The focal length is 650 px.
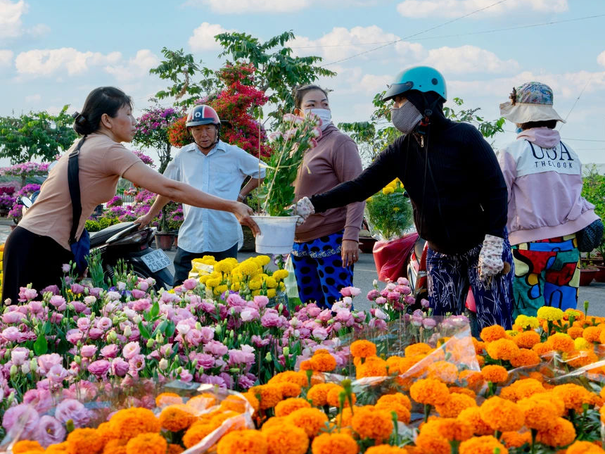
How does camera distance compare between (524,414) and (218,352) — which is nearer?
(524,414)

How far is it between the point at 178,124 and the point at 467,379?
12.8 metres

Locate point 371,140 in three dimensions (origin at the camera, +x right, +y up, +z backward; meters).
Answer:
(1.52, 1.91, -14.42)

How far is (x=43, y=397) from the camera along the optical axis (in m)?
1.53

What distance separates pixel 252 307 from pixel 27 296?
0.89 meters

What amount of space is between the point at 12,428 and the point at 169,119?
51.3 feet

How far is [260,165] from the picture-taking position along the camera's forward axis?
3.07 meters

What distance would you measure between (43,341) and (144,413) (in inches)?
39.0

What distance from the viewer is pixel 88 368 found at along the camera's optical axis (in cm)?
181

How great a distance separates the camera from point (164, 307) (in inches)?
91.9

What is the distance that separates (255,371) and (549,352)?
87cm

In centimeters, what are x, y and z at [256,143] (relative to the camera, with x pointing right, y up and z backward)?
(-98, 176, -1380)

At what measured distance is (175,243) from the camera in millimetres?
13582

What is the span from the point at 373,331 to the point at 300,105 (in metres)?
2.23

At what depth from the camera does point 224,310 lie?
7.78 feet

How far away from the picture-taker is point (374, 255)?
18.0ft

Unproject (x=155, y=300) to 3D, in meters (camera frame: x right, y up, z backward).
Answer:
(-0.57, -0.28, -2.51)

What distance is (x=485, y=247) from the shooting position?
2887mm

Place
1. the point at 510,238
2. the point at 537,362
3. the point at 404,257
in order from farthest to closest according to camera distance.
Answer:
the point at 404,257 > the point at 510,238 > the point at 537,362

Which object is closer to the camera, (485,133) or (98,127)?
(98,127)

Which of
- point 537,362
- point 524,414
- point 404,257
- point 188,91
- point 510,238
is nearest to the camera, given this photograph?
point 524,414

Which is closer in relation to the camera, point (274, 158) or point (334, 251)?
point (274, 158)

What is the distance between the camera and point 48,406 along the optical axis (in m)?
1.48
